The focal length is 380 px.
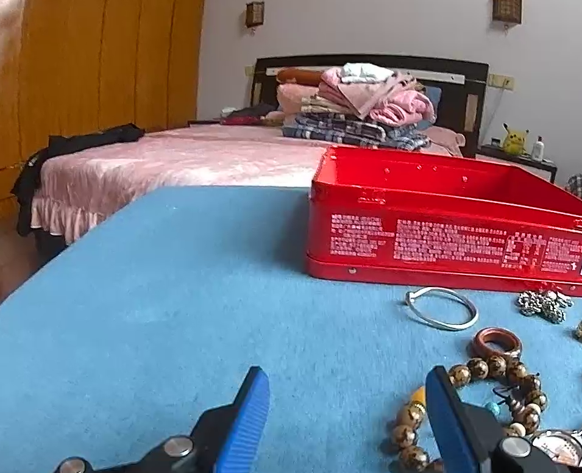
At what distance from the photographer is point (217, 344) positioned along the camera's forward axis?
19.0 centimetres

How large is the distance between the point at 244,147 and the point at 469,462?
4.227 feet

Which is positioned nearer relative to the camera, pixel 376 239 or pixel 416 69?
pixel 376 239

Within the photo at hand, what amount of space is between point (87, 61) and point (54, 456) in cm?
340.5

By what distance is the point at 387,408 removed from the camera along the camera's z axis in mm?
145

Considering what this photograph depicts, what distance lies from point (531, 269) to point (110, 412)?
279mm

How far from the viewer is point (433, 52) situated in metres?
2.24

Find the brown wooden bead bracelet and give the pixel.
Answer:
(468, 404)

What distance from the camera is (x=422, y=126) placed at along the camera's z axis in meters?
2.17

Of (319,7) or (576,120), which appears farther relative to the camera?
(319,7)

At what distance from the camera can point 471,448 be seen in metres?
0.06

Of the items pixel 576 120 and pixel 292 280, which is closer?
pixel 292 280

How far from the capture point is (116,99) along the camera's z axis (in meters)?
2.96

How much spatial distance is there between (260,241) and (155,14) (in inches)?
143.49

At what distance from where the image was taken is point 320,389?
0.16 meters

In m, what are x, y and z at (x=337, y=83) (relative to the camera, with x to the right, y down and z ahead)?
(0.172, -0.640, 1.466)

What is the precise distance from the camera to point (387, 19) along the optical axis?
2360 mm

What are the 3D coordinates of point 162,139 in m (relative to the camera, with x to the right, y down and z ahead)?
(-0.628, -0.474, 1.705)
